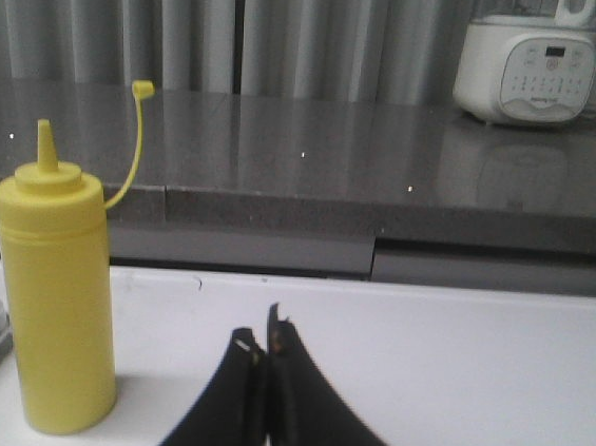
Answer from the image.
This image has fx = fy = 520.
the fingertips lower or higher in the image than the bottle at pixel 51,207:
lower
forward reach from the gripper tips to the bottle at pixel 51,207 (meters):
0.18
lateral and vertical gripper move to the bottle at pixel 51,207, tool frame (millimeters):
left: 120, then down: 24
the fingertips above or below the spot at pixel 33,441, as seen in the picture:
above
